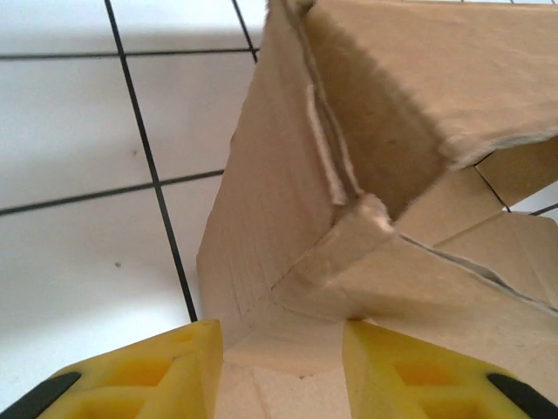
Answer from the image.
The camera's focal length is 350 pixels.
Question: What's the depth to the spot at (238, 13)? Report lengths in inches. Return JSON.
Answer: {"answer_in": 11.3}

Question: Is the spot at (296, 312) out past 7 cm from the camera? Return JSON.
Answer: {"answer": true}

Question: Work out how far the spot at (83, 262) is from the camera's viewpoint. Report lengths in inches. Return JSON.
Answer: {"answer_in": 7.5}

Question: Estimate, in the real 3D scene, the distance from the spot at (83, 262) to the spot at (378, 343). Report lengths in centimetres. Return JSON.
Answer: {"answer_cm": 17.3}

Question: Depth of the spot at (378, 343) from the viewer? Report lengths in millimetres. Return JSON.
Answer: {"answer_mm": 76}

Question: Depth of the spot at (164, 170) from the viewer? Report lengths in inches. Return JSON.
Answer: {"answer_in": 8.8}

